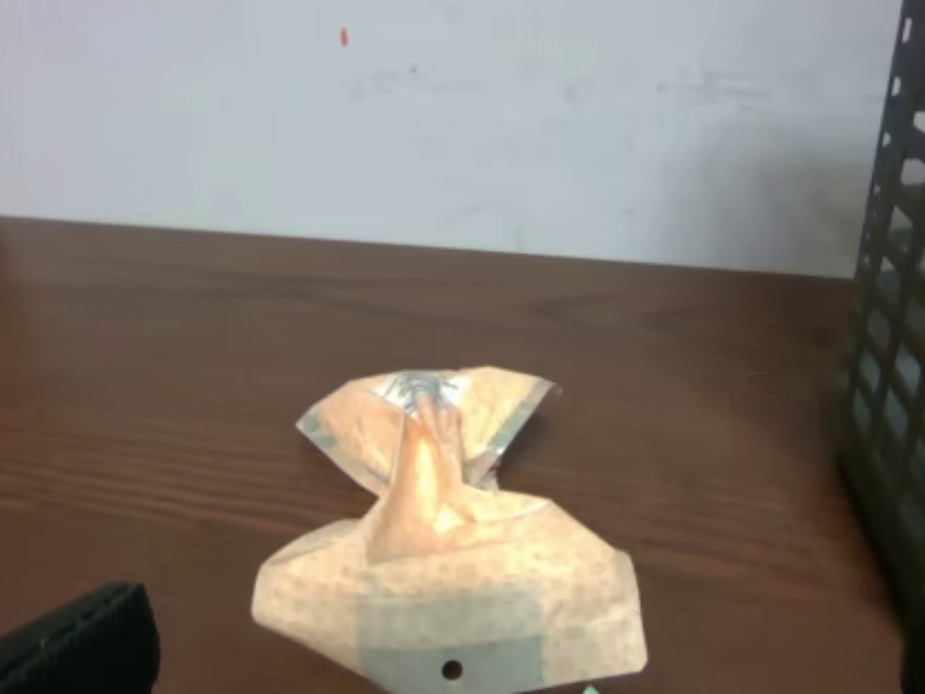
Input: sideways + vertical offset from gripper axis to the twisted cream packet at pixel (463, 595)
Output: Left by 1.1 centimetres; down by 11.6 centimetres
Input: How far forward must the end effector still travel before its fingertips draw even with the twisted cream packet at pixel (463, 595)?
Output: 12.8 centimetres
